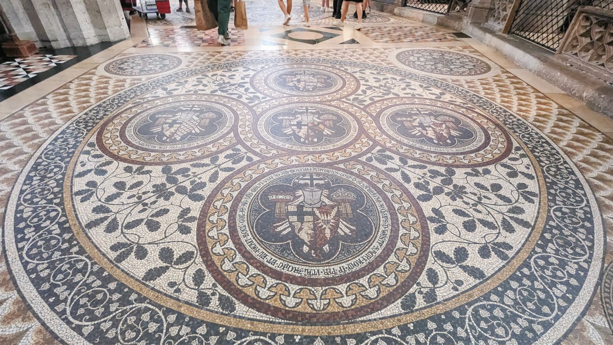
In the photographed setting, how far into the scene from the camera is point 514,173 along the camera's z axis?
2012 millimetres

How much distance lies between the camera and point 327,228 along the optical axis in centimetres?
158

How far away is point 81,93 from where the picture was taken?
302 centimetres

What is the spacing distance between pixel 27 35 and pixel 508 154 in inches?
250

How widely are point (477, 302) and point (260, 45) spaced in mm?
4605

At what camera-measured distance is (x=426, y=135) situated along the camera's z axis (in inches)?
95.1

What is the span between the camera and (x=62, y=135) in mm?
2320

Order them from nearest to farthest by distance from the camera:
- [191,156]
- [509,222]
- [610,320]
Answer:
[610,320]
[509,222]
[191,156]

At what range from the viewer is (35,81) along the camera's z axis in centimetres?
323

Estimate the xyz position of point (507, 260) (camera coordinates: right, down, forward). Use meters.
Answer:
(1.01, 0.44, 1.43)

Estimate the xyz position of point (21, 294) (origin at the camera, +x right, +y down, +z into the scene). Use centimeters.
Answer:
(-126, 53, 125)

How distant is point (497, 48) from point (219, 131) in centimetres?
465

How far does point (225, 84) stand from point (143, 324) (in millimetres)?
2690

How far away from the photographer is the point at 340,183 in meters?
1.88

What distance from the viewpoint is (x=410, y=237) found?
154 cm

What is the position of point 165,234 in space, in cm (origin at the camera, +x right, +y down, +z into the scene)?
(-76, 33, 154)

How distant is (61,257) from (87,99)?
2.15 m

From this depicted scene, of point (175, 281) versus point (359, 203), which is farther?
point (359, 203)

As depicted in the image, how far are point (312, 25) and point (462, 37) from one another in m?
2.96

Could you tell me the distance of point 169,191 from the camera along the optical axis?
182cm

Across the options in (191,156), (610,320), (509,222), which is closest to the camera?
(610,320)

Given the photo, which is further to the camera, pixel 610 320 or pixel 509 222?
pixel 509 222

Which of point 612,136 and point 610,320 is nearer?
point 610,320
